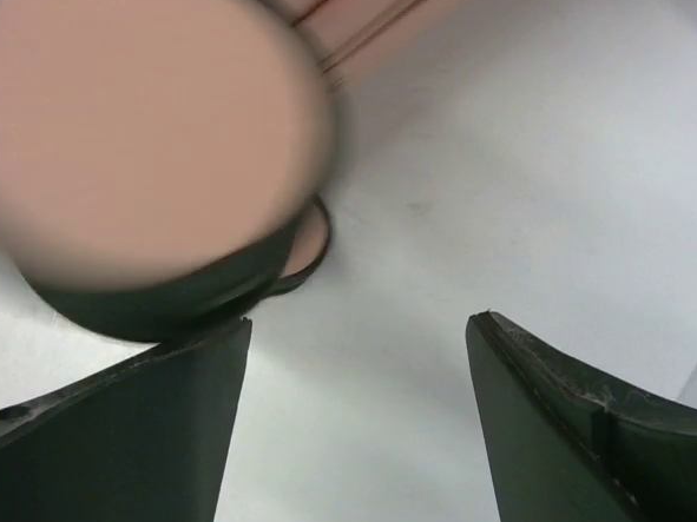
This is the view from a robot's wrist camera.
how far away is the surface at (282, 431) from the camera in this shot 271 mm.
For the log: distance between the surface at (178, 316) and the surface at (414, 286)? 176 mm.
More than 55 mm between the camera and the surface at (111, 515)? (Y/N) Y.
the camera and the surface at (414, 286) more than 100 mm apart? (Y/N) Y.
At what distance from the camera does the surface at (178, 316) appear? 112 mm.
